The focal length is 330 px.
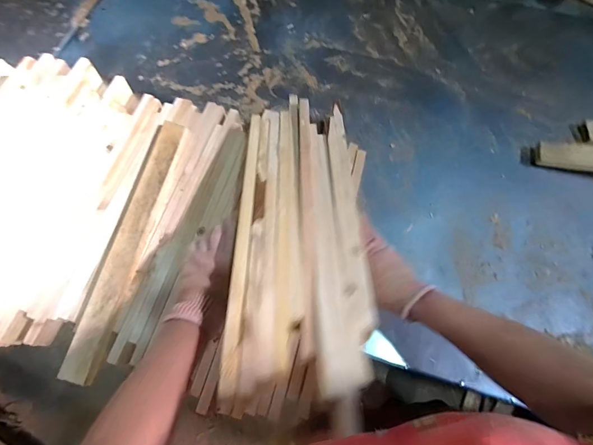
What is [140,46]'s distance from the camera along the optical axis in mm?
882

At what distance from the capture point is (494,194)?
0.705m

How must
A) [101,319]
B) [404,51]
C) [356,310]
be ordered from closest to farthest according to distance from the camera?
[356,310] < [101,319] < [404,51]

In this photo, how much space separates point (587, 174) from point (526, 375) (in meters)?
0.605

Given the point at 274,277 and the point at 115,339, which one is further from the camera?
the point at 115,339

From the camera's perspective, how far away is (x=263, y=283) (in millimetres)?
421

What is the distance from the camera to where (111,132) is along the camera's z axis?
2.323 feet

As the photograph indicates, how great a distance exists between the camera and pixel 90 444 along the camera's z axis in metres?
0.290

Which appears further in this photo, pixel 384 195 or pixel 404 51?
pixel 404 51

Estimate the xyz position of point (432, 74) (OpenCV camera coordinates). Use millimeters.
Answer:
(355, -384, 849)

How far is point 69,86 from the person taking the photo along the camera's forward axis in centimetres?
76.4

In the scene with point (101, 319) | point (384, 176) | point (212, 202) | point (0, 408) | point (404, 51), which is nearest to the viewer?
point (101, 319)

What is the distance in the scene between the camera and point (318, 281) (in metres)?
0.433

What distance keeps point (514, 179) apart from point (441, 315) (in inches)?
18.74

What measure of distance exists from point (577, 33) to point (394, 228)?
0.847 metres

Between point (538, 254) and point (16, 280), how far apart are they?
1.000 metres

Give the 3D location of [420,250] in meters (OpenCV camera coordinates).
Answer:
(0.254, 0.058, 0.671)

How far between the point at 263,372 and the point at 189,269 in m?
0.187

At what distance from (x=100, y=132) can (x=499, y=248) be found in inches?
34.54

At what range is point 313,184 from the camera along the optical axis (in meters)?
0.542

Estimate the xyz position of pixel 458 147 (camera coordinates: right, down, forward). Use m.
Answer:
(0.377, -0.175, 0.760)

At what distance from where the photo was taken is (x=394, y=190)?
71.2cm
